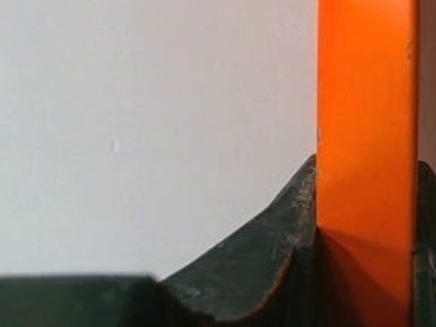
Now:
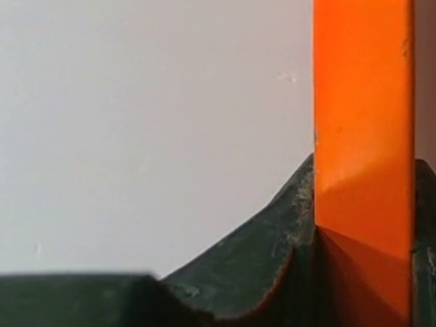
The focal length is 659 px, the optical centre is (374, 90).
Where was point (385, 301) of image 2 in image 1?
moved
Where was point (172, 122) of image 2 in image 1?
[247, 16]
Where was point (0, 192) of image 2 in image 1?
[73, 89]
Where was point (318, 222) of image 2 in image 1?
on the gripper
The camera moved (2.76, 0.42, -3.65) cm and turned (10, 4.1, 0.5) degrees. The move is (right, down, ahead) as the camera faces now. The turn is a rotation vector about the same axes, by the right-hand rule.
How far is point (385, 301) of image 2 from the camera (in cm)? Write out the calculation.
In image 1: it moved, so can't triangulate
Depth by eye ≈ 9.6 cm
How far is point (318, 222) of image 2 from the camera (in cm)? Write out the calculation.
In image 1: it moves with the camera, so can't triangulate
Depth by eye ≈ 9.8 cm
